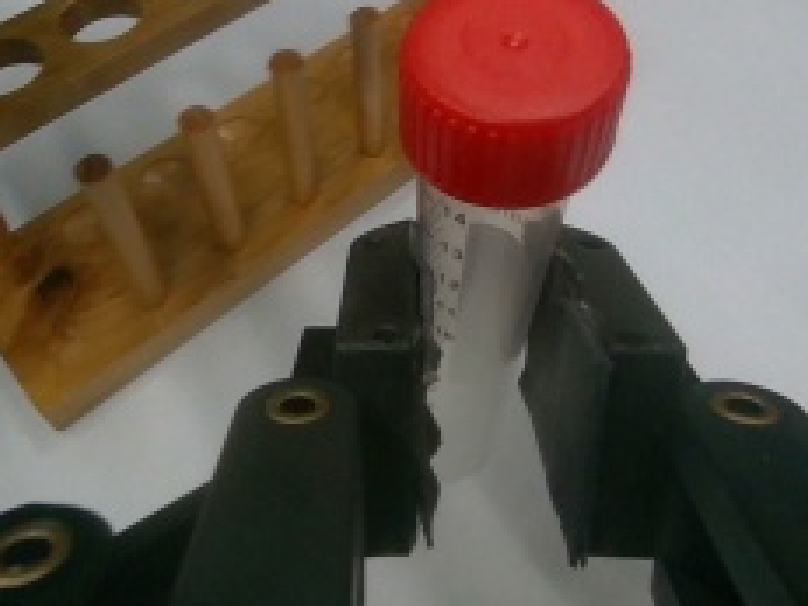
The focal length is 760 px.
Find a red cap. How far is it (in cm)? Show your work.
Pixel: (512, 57)
Opposite edges: (400, 89), (624, 89)
Span in pixels = 624 − 400 = 224 px
Physical span ≈ 1.9 cm
Distance = focal length × physical span ÷ span in pixels = 760 × 1.9 ÷ 224 = 6.4 cm
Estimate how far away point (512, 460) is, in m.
0.219
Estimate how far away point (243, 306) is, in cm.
25.2
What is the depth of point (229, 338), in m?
0.245
